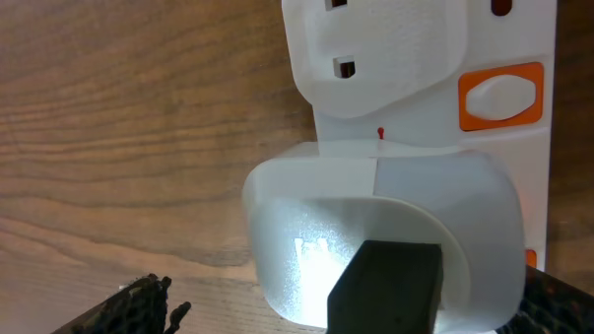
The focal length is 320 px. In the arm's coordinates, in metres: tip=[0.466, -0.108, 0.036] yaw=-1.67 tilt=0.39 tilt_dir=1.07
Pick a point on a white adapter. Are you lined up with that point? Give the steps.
White adapter: at (424, 73)
Going straight down, the gripper lands at: (311, 293)
Offset right in the image ≈ 0.025 m
Offset up in the image ≈ 0.063 m
Image right, in the arm's axes = (cos(yaw), sin(yaw)) = (cos(-1.67), sin(-1.67)) = (-0.099, -0.995)
Image up, in the arm's axes = (-sin(yaw), cos(yaw)) = (0.995, -0.099)
Move = offset right · image right + offset up · image up = 0.025 · (-0.099, -0.995) + 0.063 · (0.995, -0.099) = (0.060, -0.031) m
Goal = tip + move = (0.466, -0.108) + (0.060, -0.031) = (0.526, -0.139) m
Length of the move = √(0.060² + (-0.031)²) = 0.068 m
Lined up (within 0.02 m)? 0.068 ≥ 0.02, so no
